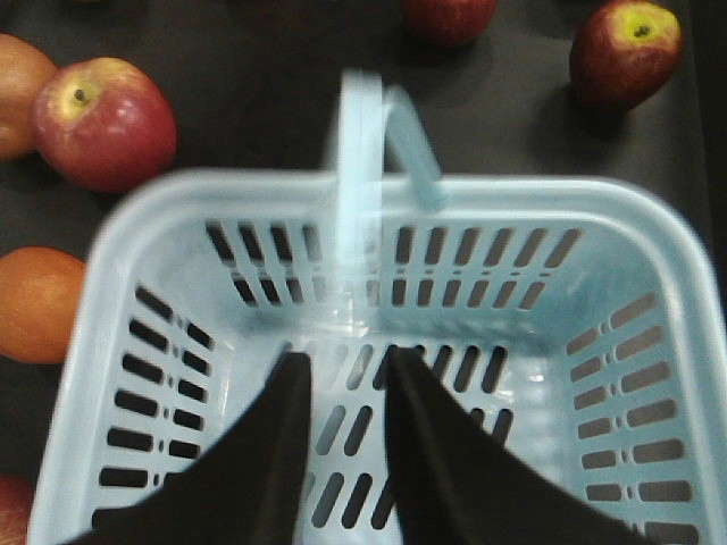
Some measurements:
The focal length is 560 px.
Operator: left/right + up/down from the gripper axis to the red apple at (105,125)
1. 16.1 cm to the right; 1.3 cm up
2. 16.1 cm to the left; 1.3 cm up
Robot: 2. 16.1 cm to the left; 1.3 cm up
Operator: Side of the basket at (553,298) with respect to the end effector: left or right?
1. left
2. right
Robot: 2. right
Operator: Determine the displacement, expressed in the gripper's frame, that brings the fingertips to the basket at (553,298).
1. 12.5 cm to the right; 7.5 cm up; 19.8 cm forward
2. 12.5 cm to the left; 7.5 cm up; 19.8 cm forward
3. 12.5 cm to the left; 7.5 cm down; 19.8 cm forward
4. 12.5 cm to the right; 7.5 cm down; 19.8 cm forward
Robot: 4. 12.5 cm to the right; 7.5 cm down; 19.8 cm forward
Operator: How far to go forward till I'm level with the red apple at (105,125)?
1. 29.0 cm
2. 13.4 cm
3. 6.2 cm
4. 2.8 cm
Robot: 1. 29.0 cm
